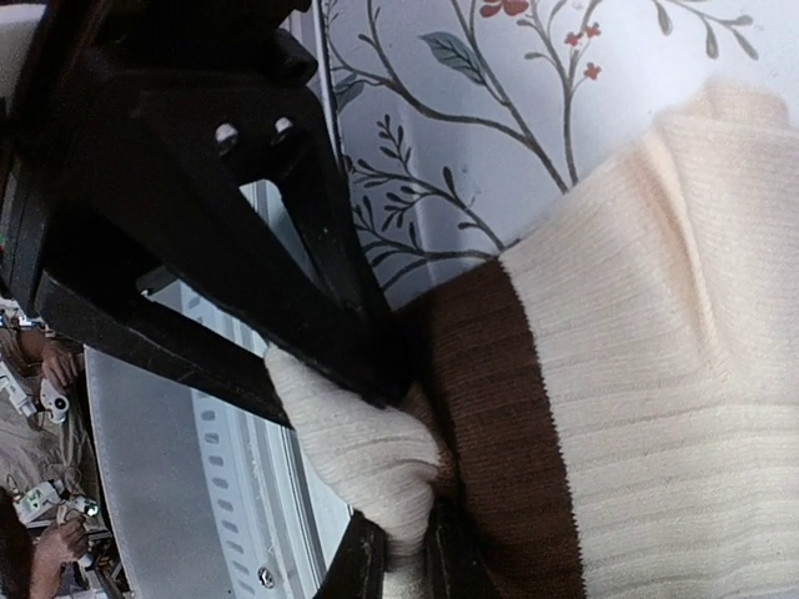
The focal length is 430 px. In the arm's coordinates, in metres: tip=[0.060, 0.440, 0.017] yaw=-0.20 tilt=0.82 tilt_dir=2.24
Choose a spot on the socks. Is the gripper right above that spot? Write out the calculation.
Socks: pixel (649, 312)
Where the gripper would land: (431, 500)
Gap right in the picture ≈ 0.054 m
Gap up in the picture ≈ 0.047 m
Picture right, in the arm's axes = (cos(yaw), sin(yaw)) = (cos(-0.20), sin(-0.20)) = (0.980, -0.199)
Picture up, in the arm's axes = (-sin(yaw), cos(yaw)) = (0.199, 0.980)
Move = gap right × picture right + gap up × picture up = 0.054 × (0.980, -0.199) + 0.047 × (0.199, 0.980) = (0.062, 0.035) m
Goal = tip + move = (0.060, 0.440) + (0.062, 0.035) = (0.122, 0.475) m
Distance to move = √(0.062² + 0.035²) = 0.071 m
Lined up (within 0.02 m)? 0.071 ≥ 0.02, so no
